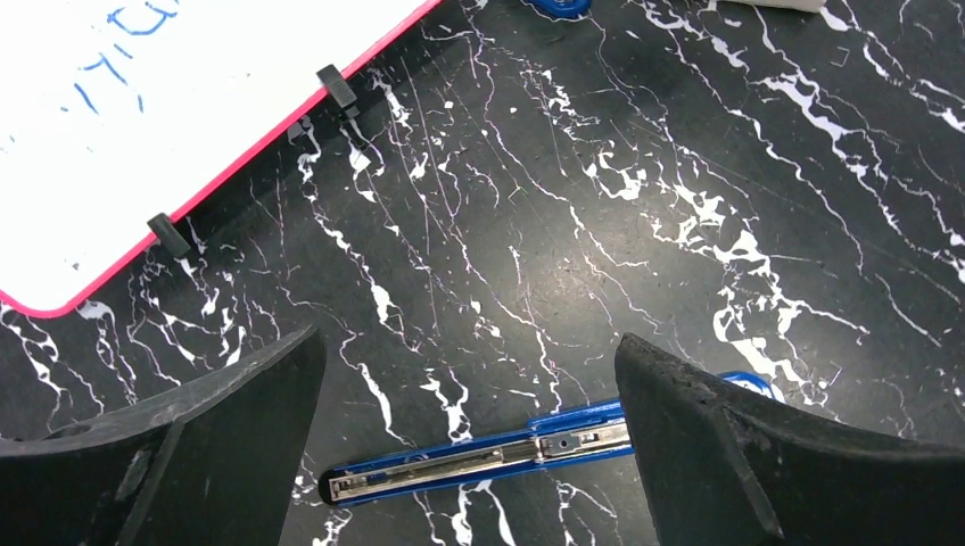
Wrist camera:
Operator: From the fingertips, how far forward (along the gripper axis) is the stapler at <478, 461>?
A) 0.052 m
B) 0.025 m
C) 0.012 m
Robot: B) 0.025 m
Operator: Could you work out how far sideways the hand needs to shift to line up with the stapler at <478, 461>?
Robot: Right 0.005 m.
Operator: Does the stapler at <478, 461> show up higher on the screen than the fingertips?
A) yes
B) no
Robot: B) no
